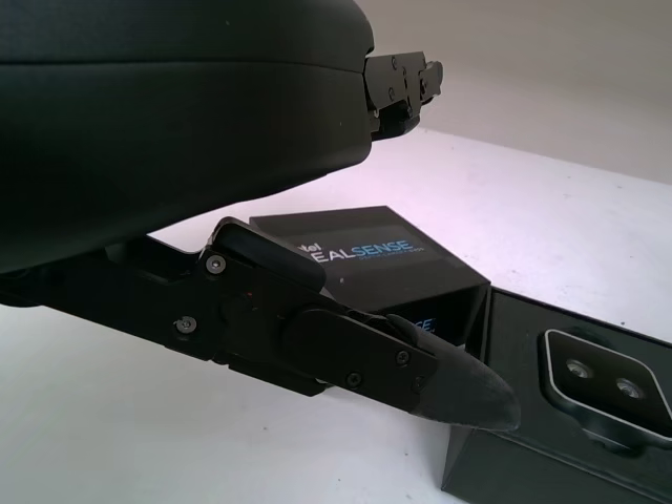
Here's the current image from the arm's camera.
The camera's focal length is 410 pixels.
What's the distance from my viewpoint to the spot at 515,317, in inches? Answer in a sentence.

From the viewpoint of this photo, the spot at 515,317 is 7 inches away.

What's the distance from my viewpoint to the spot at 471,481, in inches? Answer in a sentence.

From the viewpoint of this photo, the spot at 471,481 is 5 inches away.

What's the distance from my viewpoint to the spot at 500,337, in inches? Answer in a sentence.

From the viewpoint of this photo, the spot at 500,337 is 6 inches away.

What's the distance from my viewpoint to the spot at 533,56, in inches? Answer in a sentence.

From the viewpoint of this photo, the spot at 533,56 is 18 inches away.

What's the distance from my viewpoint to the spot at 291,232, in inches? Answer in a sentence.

From the viewpoint of this photo, the spot at 291,232 is 8 inches away.

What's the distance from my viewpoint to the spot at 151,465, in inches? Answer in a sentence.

From the viewpoint of this photo, the spot at 151,465 is 6 inches away.

